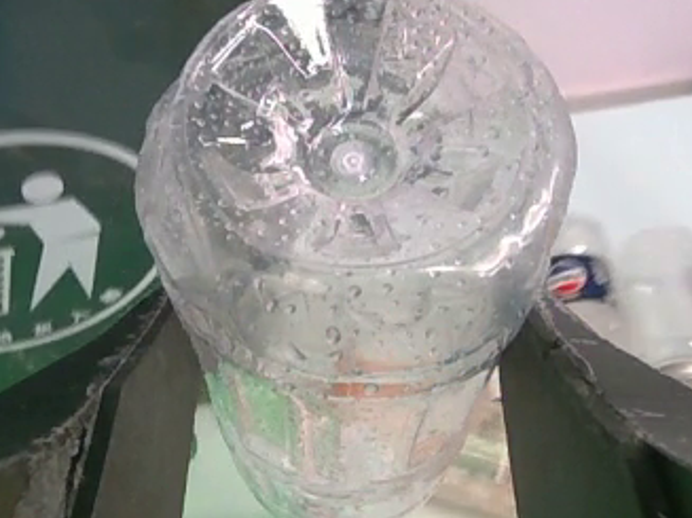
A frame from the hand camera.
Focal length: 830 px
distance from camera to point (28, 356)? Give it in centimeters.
Point (28, 356) sits 38.0 cm from the camera.
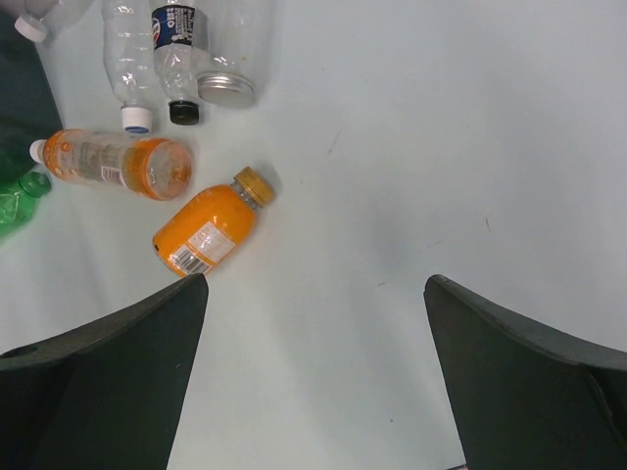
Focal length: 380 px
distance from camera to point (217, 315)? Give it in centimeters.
Point (217, 315) sits 40.7 cm from the camera.
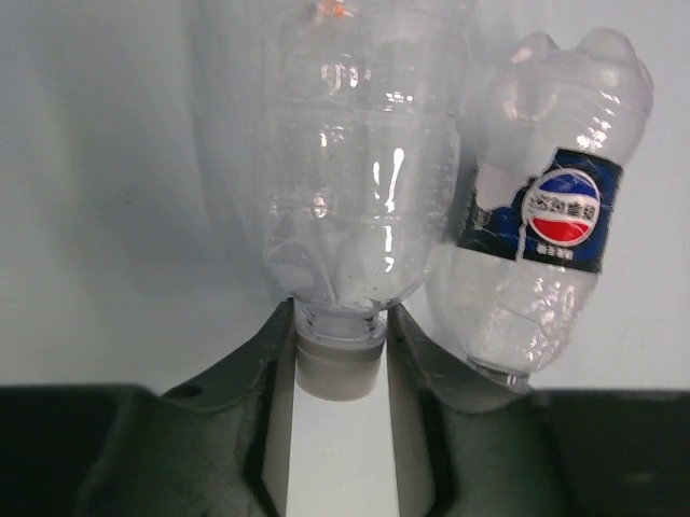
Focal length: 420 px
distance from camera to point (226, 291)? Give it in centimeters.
Point (226, 291) sits 15.0 cm from the camera.
